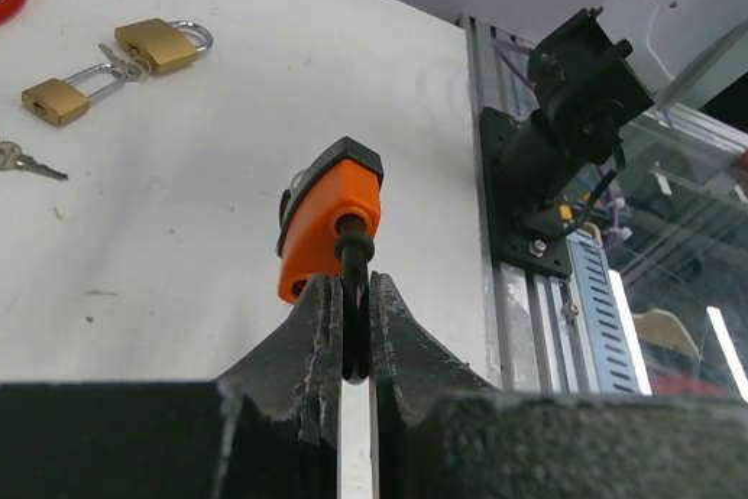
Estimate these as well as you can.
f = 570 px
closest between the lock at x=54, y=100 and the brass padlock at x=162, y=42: lock
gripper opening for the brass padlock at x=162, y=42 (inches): 3
